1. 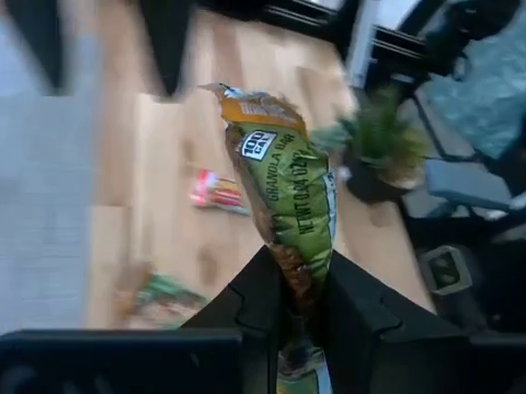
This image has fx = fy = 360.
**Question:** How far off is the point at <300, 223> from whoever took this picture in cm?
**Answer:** 8.4

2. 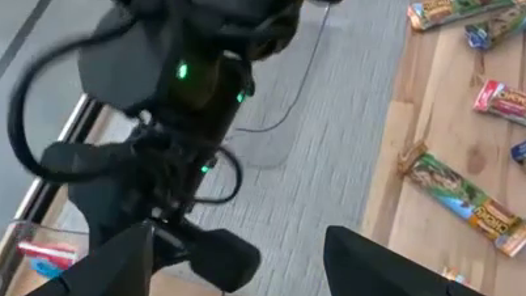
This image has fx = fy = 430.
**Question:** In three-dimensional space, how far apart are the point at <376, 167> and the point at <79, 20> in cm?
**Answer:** 184.6

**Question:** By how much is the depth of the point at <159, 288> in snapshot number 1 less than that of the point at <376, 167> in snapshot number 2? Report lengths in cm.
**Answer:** 22.4

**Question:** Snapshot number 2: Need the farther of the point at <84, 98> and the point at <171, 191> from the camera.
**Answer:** point at <84, 98>

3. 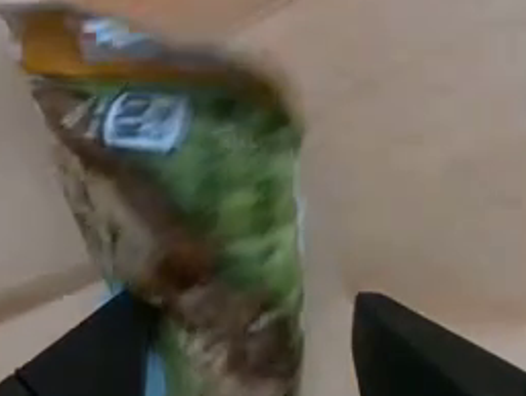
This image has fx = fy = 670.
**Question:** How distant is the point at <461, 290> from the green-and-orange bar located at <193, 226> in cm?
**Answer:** 6.3

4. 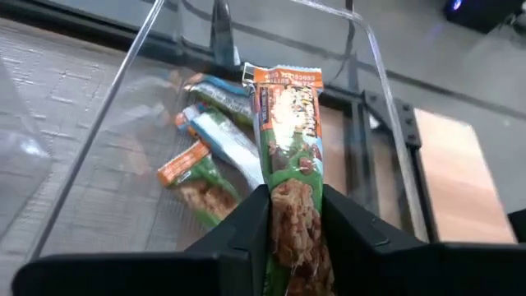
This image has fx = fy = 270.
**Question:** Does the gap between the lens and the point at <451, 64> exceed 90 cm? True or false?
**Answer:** true

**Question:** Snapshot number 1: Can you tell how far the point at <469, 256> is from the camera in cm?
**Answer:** 37.5

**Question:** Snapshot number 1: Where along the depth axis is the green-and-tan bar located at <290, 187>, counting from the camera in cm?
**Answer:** 8.3

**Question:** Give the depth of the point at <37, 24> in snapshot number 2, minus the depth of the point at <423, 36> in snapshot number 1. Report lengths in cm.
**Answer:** 121.6

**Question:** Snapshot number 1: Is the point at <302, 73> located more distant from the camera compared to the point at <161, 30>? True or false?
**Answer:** true

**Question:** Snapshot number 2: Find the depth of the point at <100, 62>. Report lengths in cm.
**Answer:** 24.3

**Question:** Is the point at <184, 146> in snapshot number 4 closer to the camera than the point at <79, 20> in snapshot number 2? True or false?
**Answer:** true

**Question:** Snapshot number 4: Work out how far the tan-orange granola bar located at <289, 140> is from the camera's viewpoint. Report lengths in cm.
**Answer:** 9.6

